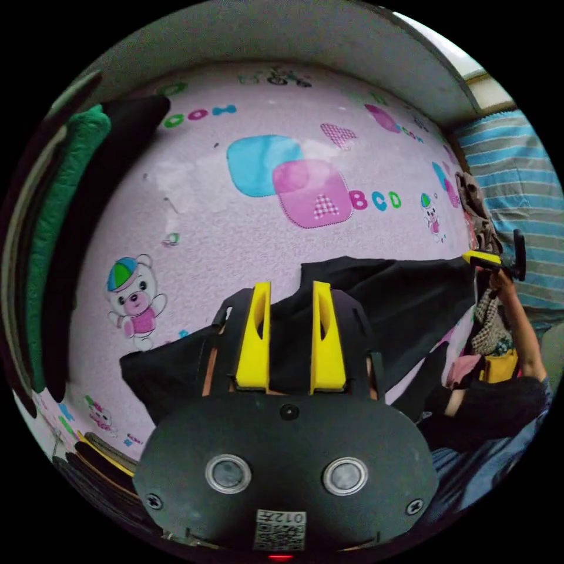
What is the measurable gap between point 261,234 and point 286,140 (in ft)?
0.532

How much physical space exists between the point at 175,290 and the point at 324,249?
19.2 cm

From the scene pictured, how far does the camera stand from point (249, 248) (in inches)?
7.37

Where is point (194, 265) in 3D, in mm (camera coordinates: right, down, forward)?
(-102, -24, 173)

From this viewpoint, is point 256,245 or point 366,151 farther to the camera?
point 366,151

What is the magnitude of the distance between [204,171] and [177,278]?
0.141 meters

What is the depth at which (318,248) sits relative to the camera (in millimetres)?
207

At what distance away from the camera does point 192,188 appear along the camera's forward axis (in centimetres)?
16.7

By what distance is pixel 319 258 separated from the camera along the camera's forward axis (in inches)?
8.18

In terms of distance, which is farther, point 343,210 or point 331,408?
point 343,210

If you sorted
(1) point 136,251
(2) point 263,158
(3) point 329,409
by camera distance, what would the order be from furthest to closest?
1. (2) point 263,158
2. (1) point 136,251
3. (3) point 329,409

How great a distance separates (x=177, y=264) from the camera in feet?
0.550

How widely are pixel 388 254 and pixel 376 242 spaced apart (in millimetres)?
31

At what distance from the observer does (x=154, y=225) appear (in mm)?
158

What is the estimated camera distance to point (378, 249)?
0.232m

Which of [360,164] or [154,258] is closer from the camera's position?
[154,258]

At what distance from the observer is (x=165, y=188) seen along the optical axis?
0.518ft

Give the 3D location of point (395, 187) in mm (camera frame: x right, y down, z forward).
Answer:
(219, -192, 243)

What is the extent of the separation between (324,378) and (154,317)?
20.0 centimetres

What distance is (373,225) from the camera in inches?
9.01

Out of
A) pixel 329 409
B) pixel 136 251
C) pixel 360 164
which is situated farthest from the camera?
pixel 360 164

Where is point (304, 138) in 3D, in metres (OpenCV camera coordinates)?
(0.034, -0.235, 0.198)

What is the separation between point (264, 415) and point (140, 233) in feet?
0.759
